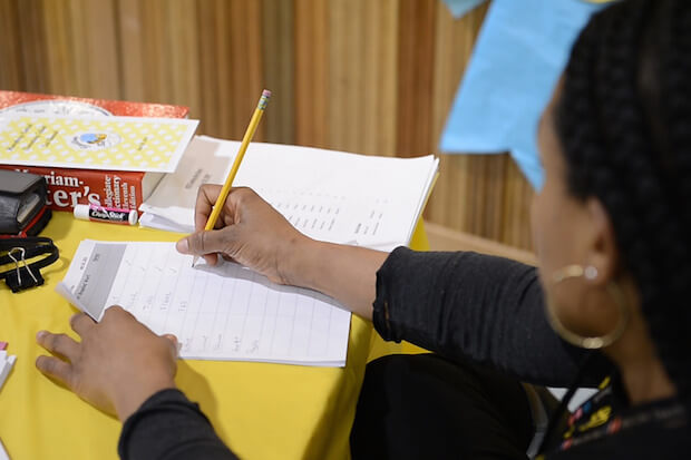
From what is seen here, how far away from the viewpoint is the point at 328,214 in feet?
3.29

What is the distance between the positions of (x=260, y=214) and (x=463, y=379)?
0.35 m

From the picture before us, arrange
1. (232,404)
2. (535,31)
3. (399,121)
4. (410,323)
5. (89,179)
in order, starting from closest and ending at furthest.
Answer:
(232,404), (410,323), (89,179), (535,31), (399,121)

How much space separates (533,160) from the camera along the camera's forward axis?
1856mm

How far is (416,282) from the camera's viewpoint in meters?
0.85

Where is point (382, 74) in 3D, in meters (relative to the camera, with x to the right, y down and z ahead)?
(0.11, -0.46, 2.12)

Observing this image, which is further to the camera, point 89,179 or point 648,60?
point 89,179

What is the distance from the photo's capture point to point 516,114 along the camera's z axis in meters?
1.85

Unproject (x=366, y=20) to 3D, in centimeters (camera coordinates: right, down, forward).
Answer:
(6, -60, 210)

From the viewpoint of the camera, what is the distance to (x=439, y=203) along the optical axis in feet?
7.10

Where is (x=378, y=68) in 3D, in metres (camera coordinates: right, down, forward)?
(0.10, -0.47, 2.12)

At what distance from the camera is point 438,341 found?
0.84 metres

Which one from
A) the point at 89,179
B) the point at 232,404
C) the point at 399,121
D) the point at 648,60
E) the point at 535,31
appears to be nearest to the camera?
the point at 648,60

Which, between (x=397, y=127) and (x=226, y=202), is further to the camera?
(x=397, y=127)

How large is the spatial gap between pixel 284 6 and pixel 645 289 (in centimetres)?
195

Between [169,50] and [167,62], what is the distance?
0.12ft

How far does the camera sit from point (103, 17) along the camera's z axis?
2.10 m

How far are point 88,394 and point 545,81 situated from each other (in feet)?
4.71

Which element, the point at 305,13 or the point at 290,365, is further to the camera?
the point at 305,13

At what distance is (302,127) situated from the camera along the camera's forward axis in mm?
2393

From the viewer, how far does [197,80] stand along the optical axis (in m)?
2.22

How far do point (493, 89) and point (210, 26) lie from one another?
87cm

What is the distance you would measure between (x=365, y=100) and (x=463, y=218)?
46cm
